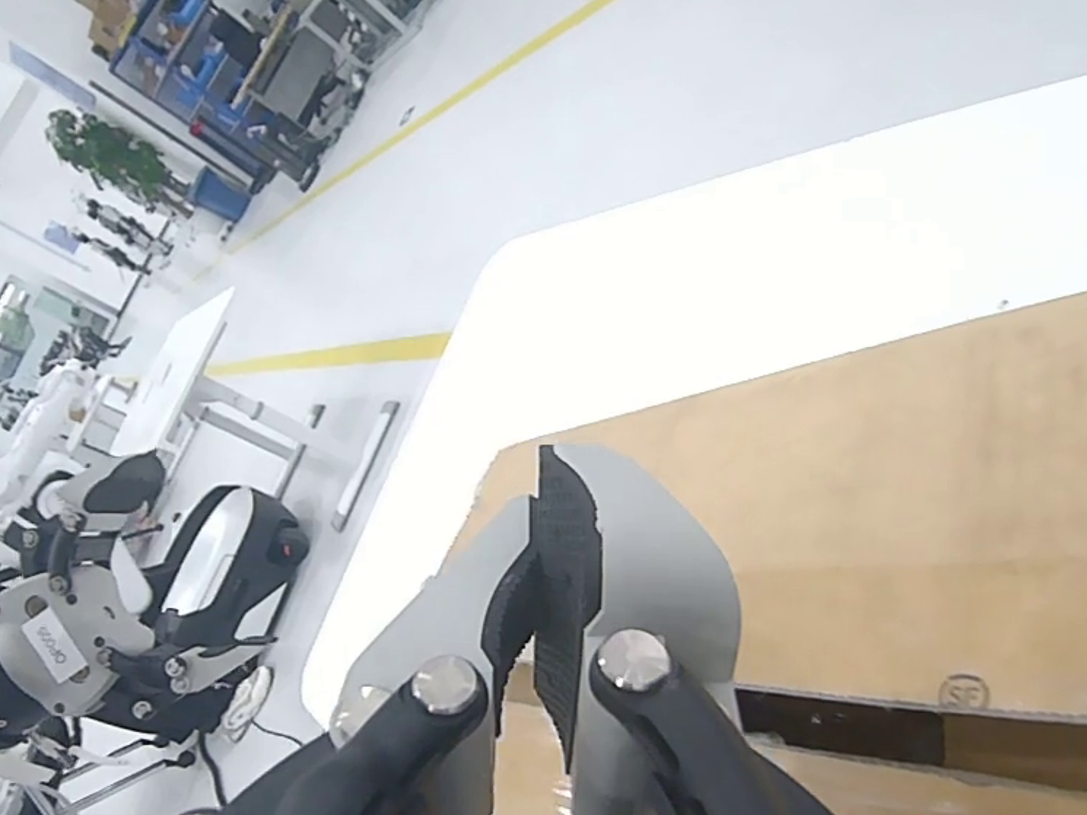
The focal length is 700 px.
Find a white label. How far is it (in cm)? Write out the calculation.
Location: (54, 646)
Edges: (35, 616), (73, 675)
Size in the image = √((73 − 35)² + (675 − 616)²) = 70 px
Real size ≈ 3.6 cm
Depth = focal length × real size / size in the image = 700 × 3.6 / 70 = 36.0 cm
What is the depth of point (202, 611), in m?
2.120
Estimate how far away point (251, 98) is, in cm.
497.5
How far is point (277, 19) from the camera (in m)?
4.871
